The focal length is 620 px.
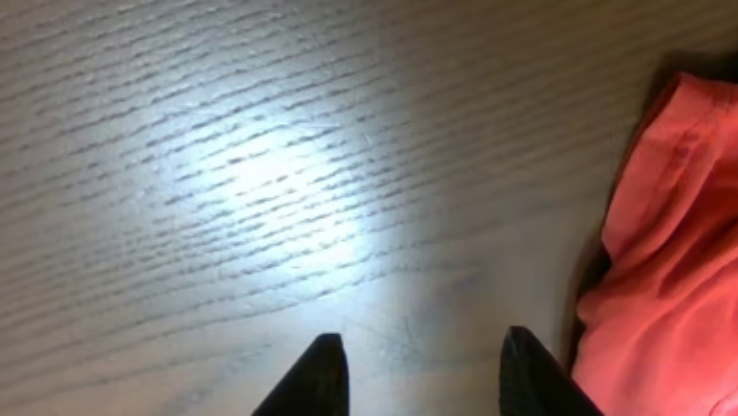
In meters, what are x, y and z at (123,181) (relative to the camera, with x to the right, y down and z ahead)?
(-0.074, -0.009, 0.195)

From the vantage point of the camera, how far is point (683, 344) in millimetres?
246

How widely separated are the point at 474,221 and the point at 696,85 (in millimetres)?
88

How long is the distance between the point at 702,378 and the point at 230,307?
0.655 feet

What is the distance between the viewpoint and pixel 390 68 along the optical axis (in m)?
0.186

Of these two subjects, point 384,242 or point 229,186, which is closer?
point 229,186

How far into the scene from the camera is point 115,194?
198 mm

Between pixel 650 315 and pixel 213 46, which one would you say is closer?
pixel 213 46

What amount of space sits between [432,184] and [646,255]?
83 mm

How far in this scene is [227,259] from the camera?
0.218m

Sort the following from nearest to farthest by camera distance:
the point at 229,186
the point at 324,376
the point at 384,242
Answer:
1. the point at 324,376
2. the point at 229,186
3. the point at 384,242

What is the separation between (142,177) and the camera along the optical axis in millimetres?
196

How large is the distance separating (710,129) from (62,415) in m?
0.254

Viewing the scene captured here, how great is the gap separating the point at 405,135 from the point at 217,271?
0.080 m

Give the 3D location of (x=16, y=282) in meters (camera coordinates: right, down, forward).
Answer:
(-0.113, 0.023, 0.211)

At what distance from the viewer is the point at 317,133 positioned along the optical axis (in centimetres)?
19.5

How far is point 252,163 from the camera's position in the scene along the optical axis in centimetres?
19.8

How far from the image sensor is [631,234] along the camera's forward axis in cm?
22.3

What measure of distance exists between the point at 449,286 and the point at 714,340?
11.2 cm

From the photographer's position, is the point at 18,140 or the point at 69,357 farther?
the point at 69,357

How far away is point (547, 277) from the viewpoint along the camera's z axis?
0.798 ft

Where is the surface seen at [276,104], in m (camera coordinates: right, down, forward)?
(-0.027, -0.031, 0.188)

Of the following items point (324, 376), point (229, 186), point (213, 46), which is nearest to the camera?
point (324, 376)
